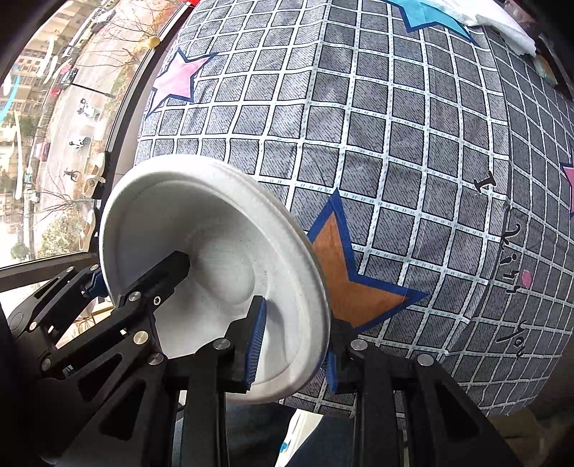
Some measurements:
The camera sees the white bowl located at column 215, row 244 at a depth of 14 cm.
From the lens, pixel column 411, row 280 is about 17 cm away.
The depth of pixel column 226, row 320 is 15 cm.
